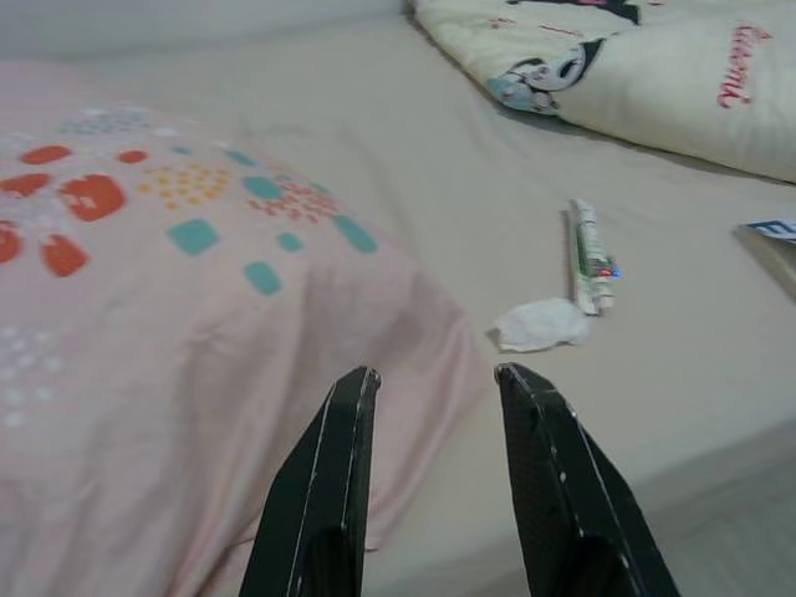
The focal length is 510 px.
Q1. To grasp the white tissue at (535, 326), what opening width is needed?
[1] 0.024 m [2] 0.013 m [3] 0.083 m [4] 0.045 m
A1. 4

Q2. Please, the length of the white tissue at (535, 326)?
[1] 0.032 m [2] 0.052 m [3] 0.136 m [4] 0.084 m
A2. 4

